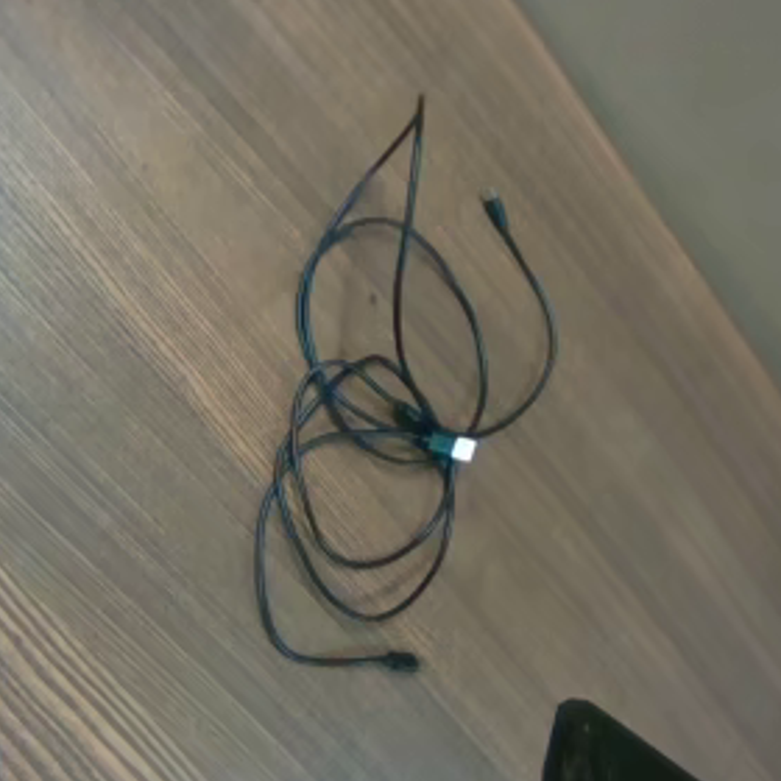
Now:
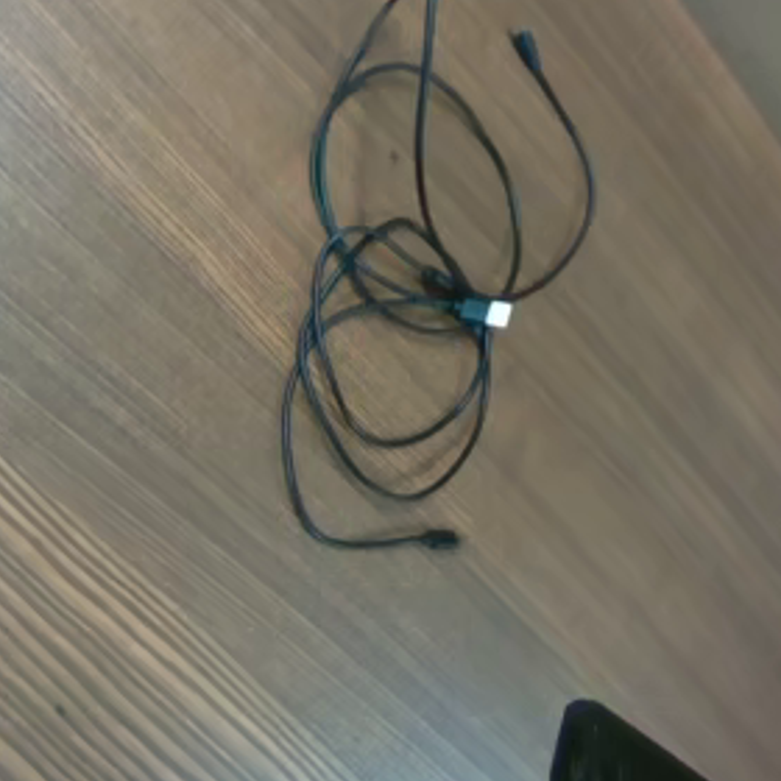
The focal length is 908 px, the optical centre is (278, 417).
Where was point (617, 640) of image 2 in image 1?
hidden
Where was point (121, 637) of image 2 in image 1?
[87, 737]
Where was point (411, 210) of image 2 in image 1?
[387, 349]
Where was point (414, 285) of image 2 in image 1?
[386, 418]
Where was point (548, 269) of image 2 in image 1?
[511, 411]
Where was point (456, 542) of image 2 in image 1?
[416, 665]
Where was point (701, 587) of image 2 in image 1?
[652, 725]
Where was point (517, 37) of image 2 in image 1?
[488, 202]
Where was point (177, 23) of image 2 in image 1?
[184, 170]
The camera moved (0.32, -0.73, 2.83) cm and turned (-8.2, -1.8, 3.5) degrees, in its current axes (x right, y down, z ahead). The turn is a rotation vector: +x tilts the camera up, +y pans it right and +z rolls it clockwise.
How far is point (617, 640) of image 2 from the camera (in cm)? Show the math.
Same point in image 1: hidden, so can't triangulate
Depth by eye ≈ 52.5 cm
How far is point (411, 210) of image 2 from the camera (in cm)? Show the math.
Same point in image 1: (387, 349)
Lens distortion: small
With the camera's turn undone = (387, 349) rotated by (8.2, 1.8, -3.5) degrees = (410, 208)
Shift in y = 208 - 210 = -2 px, too small to triangulate
Depth by eye ≈ 48.0 cm
